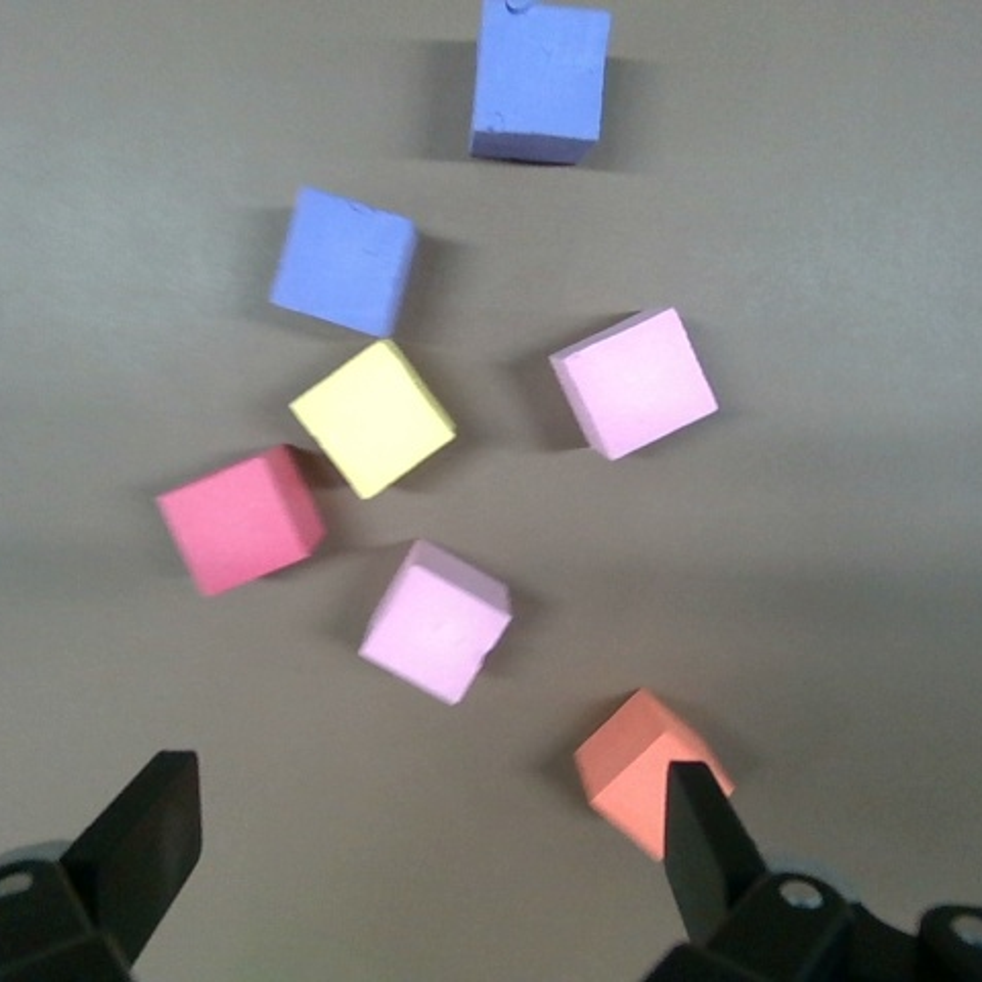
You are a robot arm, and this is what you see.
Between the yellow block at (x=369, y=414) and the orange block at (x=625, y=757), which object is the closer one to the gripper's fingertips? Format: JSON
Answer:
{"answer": "yellow block"}
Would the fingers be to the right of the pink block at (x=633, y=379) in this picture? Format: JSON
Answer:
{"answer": false}
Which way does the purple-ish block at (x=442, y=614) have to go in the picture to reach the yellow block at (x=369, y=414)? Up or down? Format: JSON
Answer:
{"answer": "up"}
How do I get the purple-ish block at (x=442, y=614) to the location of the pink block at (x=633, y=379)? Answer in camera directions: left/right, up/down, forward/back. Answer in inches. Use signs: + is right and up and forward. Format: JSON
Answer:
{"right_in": 3.9, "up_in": 4.9, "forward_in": -1.0}
